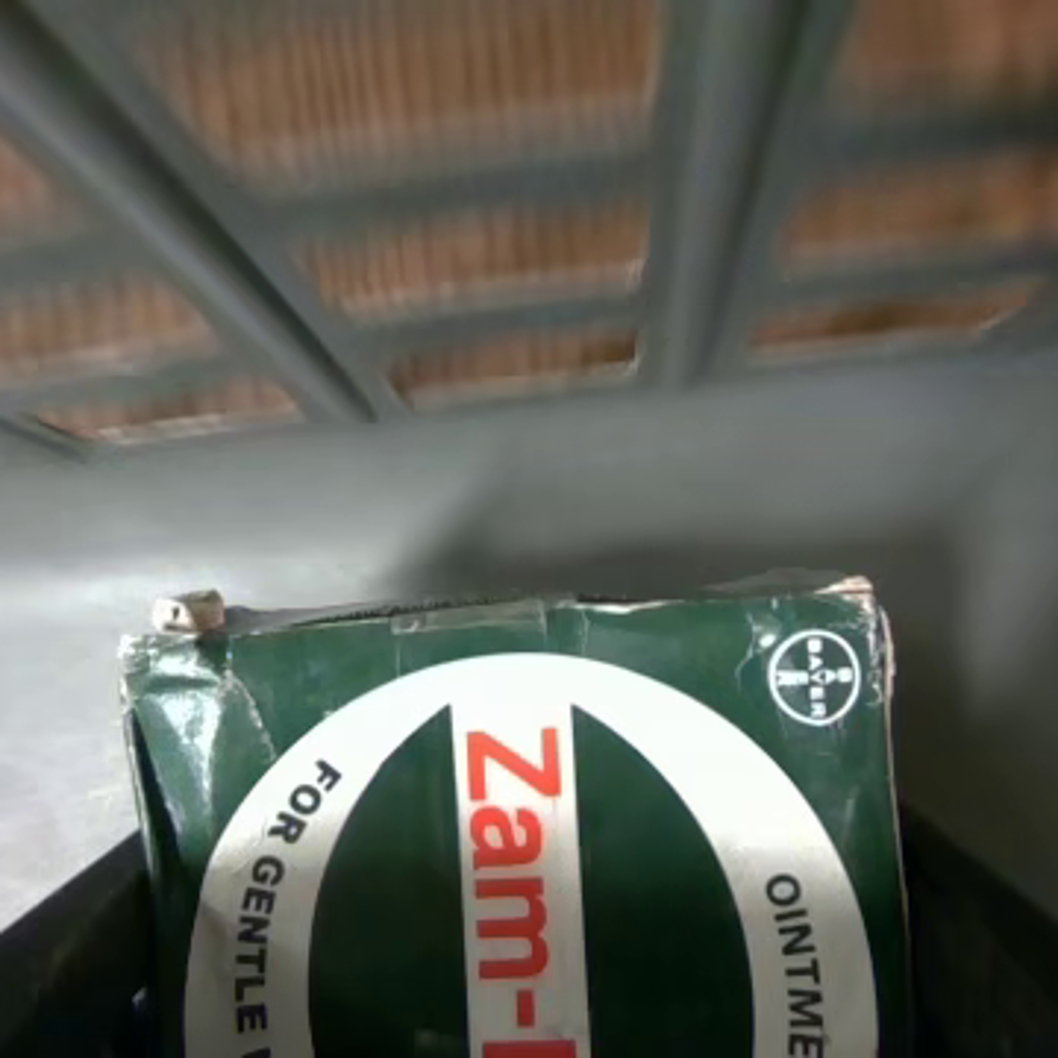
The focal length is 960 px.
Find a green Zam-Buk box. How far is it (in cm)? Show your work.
Position in the image: (518, 812)
Edge pixels: (150, 850), (896, 813)
Size in pixels = √((896 - 150)² + (850 - 813)²) = 747 px
True size ≈ 5.5 cm
Depth = focal length · true size / size in pixels = 960 · 5.5 / 747 = 7.1 cm
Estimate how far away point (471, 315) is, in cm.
8.1
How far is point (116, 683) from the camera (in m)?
0.122
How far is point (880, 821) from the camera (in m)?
0.068
